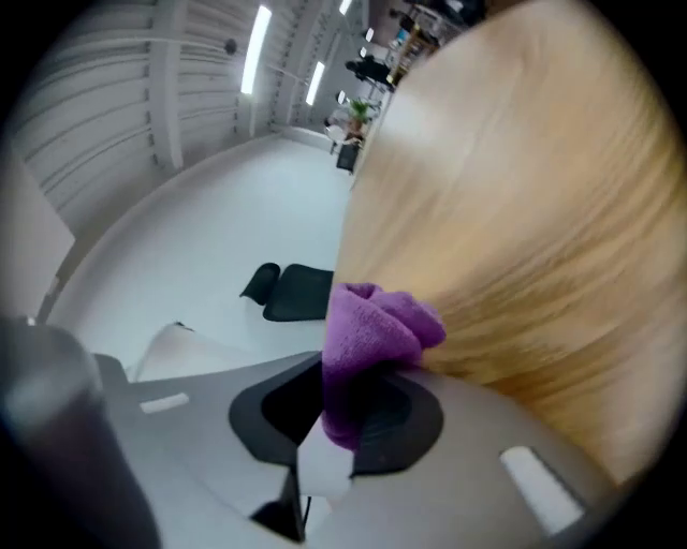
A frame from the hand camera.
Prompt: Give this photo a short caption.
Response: Gripper holding a purple cloth

Prompt: How far away does the cloth seen at x=376, y=328 sit from the point where this was shot?
Response: It's about 79 millimetres away.

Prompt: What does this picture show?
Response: A gripper with black fingertips holds a purple cloth at the edge of a light wooden surface, in a room with a pale floor and bright ceiling lights.

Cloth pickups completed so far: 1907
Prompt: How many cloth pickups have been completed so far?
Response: So far, 1907 cloth pickups have been completed.

Prompt: How far off is the spot at pixel x=312, y=366 from whoever took this picture?
Response: 78 millimetres or so.

Prompt: From this vantage point, how far off is the spot at pixel x=415, y=329?
Response: About 87 millimetres.

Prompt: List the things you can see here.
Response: I can see a purple cloth, a grey and black gripper, a light wooden surface, a black chair, a green plant, a pale floor and ceiling lights.

